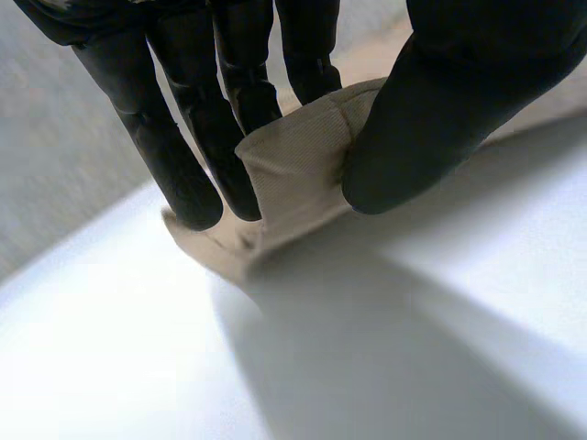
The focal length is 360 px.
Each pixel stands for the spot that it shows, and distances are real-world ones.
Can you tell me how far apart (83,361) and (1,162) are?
40.2 centimetres

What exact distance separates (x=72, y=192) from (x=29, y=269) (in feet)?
0.432

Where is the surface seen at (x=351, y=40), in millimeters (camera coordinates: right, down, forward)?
(111, -354, 693)

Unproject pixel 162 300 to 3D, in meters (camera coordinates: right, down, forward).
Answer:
(-0.113, 0.067, 0.309)

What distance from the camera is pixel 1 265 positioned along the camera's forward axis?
563mm

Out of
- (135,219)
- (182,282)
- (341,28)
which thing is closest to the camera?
(182,282)

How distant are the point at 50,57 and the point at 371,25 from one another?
554mm

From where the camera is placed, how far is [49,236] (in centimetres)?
57.9

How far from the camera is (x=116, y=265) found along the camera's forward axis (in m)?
0.407

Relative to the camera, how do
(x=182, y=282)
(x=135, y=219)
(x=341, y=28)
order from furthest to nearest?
(x=341, y=28)
(x=135, y=219)
(x=182, y=282)

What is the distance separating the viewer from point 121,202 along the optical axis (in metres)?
0.579

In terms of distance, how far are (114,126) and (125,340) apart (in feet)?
1.329

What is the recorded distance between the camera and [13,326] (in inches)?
16.20

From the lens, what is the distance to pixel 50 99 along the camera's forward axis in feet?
1.733

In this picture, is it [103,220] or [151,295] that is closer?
[151,295]

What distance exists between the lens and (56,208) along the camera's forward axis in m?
0.572

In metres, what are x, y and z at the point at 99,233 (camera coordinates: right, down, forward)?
(-0.281, 0.015, 0.516)

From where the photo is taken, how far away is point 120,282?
37.0 cm

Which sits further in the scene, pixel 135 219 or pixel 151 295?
pixel 135 219

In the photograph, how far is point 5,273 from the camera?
0.569 metres

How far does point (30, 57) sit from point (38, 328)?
1.259 ft

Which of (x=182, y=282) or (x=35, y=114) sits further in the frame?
(x=35, y=114)

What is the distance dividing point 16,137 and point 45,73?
104 mm
